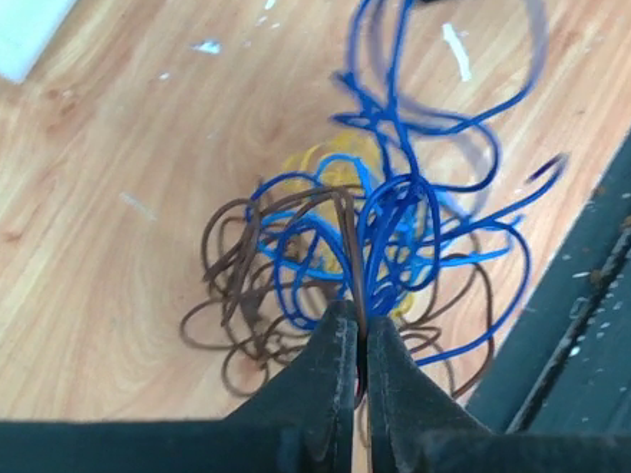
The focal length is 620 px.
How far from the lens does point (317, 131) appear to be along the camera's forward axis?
34.3cm

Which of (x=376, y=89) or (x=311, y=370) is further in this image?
(x=376, y=89)

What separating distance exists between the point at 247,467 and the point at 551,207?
344mm

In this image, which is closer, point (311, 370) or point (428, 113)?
point (311, 370)

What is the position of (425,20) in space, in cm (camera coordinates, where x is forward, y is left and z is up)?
(34.5, -6.2, 12.1)

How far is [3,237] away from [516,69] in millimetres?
294

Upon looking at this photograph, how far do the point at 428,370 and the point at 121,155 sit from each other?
0.204m

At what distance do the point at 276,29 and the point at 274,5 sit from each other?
13 millimetres

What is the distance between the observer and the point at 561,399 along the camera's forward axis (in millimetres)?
347

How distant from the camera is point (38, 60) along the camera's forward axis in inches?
13.27

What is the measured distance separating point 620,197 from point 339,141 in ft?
0.558

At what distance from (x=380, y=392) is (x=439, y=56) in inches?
11.38

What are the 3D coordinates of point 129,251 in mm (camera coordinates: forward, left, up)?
(339, 98, -8)

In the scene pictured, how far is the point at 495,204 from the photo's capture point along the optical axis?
346 mm

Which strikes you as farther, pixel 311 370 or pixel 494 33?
pixel 494 33

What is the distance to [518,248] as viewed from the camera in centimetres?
34.6

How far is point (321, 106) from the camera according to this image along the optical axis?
0.343m

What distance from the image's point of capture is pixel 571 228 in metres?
0.353

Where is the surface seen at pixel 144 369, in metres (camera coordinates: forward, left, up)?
(0.338, 0.091, -0.071)

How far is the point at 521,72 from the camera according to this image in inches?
13.66

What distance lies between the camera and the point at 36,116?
0.337 meters
